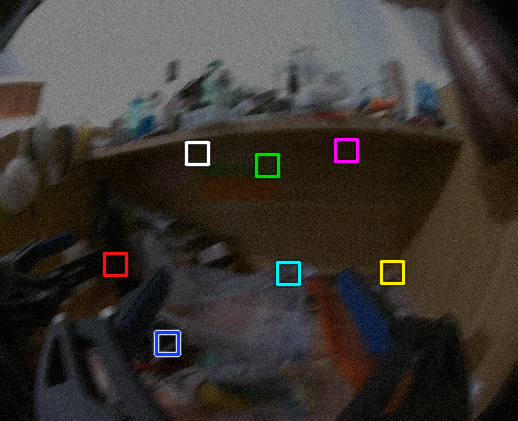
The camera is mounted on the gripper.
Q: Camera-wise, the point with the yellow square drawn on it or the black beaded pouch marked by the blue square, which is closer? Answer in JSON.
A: {"result": "black beaded pouch marked by the blue square"}
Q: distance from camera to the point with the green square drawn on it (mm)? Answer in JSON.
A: {"result_mm": 460}
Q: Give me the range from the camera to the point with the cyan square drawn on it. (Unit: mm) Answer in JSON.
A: {"result_mm": 488}
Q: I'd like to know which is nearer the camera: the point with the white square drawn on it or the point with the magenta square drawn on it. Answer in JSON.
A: {"result": "point with the magenta square drawn on it"}
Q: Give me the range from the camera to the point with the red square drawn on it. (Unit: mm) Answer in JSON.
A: {"result_mm": 370}
